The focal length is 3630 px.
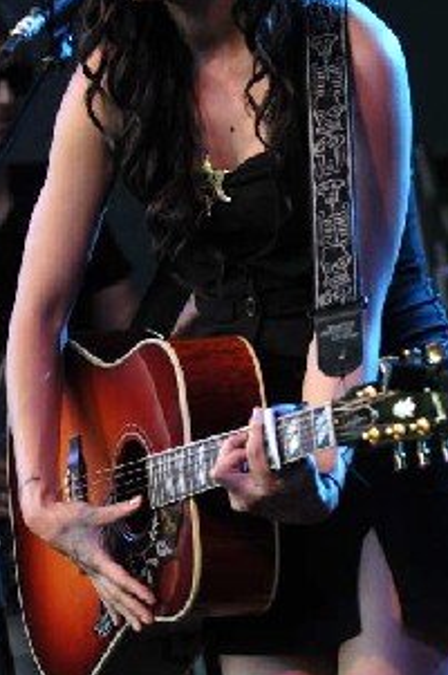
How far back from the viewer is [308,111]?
14.2 ft

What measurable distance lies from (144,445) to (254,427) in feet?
2.02

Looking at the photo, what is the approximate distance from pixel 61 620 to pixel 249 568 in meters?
0.70

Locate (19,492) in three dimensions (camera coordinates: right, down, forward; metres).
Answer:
(-0.28, 0.21, 4.94)

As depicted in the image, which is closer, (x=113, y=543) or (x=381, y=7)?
(x=113, y=543)

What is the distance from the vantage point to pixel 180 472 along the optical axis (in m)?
4.36

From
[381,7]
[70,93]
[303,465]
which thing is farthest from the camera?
[381,7]

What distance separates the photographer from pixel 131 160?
181 inches

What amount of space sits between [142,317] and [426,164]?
354cm

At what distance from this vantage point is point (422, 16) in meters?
9.88

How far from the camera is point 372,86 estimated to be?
432 cm

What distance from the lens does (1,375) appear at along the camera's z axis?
643 cm

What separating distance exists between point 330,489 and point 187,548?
384 millimetres

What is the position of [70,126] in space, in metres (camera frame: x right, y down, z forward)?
(-0.20, -0.27, 4.69)

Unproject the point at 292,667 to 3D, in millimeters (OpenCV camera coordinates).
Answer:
(82, 395, 4341)

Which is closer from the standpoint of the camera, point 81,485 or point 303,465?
point 303,465

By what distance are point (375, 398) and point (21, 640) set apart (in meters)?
2.63

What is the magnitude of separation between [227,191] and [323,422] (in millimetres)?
646

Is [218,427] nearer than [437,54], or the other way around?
[218,427]

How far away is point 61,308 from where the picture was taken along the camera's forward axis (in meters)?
4.84

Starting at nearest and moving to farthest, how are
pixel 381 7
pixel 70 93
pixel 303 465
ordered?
pixel 303 465
pixel 70 93
pixel 381 7

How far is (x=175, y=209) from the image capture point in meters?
4.50

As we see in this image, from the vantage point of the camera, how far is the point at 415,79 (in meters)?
9.90
